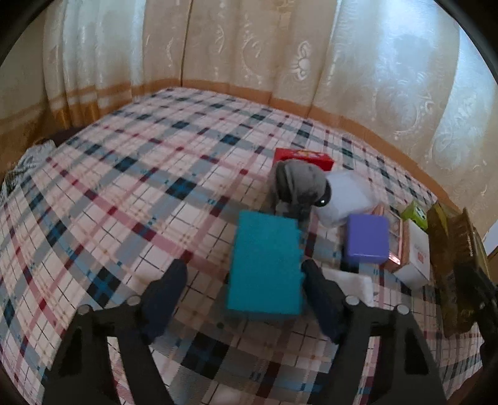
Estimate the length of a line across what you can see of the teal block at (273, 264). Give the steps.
Physical size ≈ 3.8 cm
Opposite edges: (232, 261), (300, 267)
Size in the image = √((300 - 232)² + (267 - 261)²) = 68 px
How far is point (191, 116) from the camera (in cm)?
27.3
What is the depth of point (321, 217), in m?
0.17
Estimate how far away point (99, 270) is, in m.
0.10
